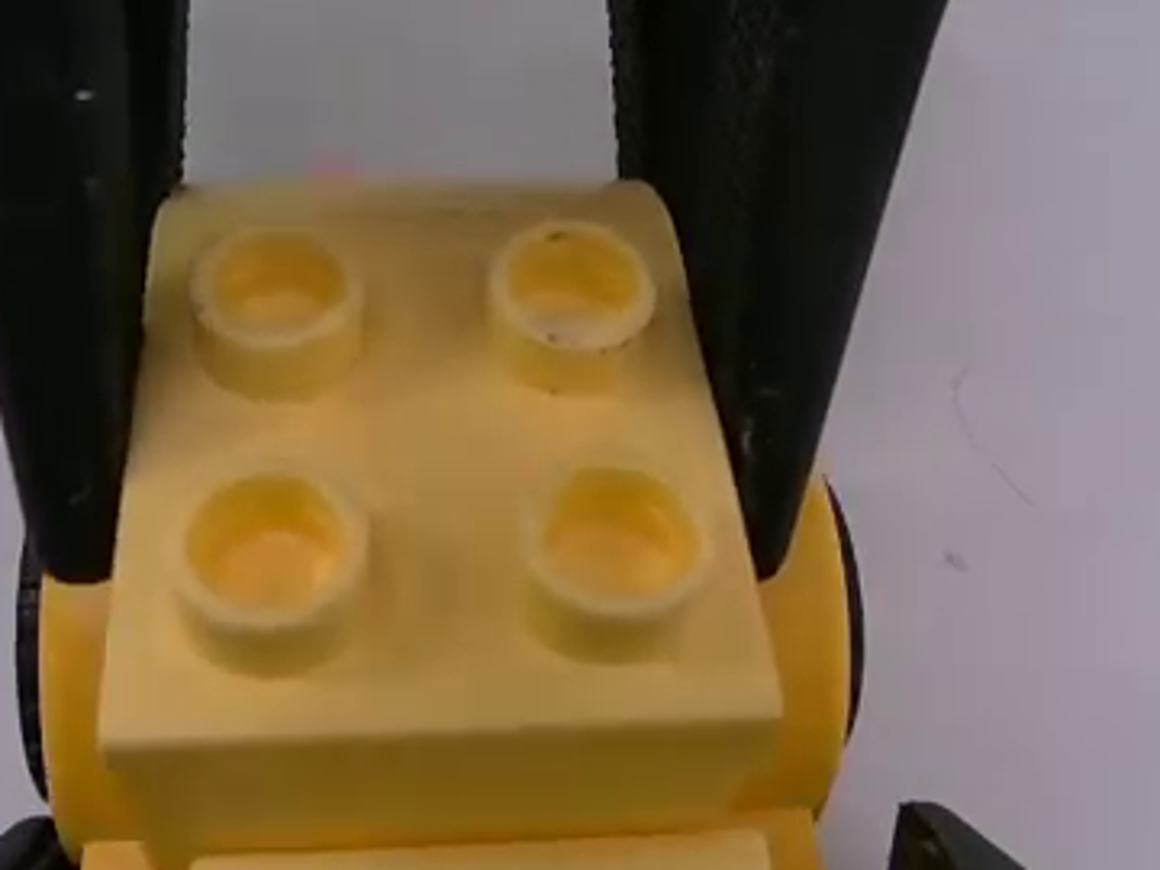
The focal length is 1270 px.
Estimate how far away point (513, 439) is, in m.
0.07
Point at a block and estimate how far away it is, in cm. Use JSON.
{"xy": [436, 594], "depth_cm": 6.7}
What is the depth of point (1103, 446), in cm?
13.4
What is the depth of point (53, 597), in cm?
8.2
